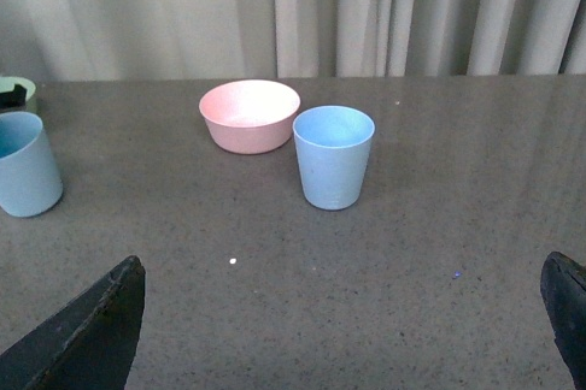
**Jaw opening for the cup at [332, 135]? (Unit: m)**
0.064m wide.

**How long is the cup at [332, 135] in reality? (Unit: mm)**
105mm, roughly.

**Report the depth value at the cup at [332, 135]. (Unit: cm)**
Roughly 49.7cm.

